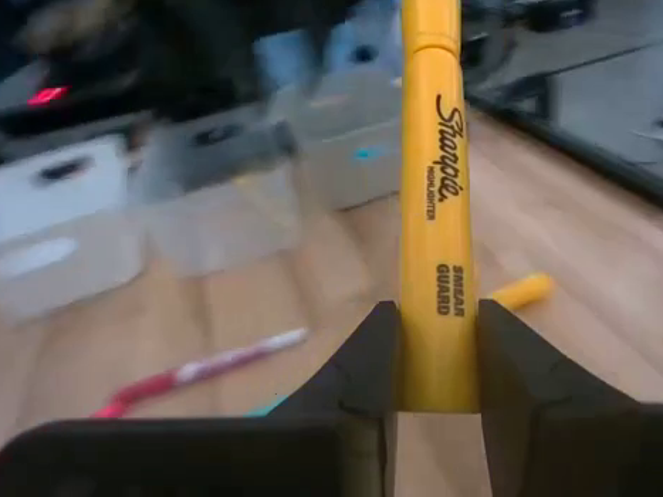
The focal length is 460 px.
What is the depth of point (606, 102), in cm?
258.5
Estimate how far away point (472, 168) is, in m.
0.510
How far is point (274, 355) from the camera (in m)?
0.332
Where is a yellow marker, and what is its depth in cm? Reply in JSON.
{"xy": [439, 385], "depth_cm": 9.4}
